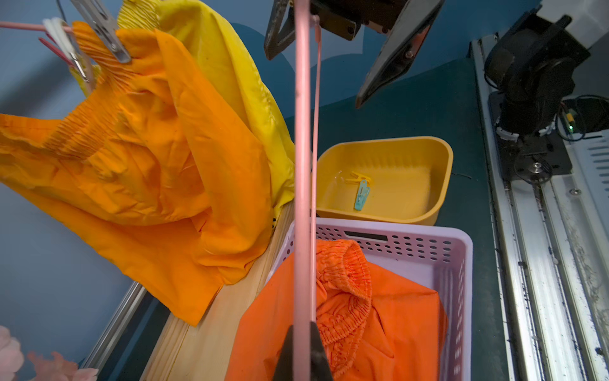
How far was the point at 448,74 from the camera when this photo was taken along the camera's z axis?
51.6 centimetres

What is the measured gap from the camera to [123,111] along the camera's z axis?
219 millimetres

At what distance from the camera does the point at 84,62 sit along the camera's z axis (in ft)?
0.642

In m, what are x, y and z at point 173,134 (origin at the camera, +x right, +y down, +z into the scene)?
(-0.149, -0.080, 0.251)

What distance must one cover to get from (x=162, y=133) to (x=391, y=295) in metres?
0.330

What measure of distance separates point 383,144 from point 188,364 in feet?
1.774

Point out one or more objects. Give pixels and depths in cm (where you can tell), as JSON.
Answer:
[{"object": "yellow tray", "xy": [443, 178]}, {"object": "teal clothespin", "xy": [362, 194], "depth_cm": 43.4}]

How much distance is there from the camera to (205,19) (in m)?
0.228

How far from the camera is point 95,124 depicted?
23.8 cm

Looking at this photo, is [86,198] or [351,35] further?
[86,198]

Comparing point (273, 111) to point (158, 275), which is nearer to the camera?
point (273, 111)

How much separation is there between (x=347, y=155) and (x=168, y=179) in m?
0.347

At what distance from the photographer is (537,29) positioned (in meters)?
0.254

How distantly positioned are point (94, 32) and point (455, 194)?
487mm

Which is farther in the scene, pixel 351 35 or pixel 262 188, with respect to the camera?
pixel 262 188

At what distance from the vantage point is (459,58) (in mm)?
537

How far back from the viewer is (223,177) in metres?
0.285

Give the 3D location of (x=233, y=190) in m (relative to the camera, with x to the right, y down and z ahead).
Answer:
(-0.095, -0.021, 0.299)
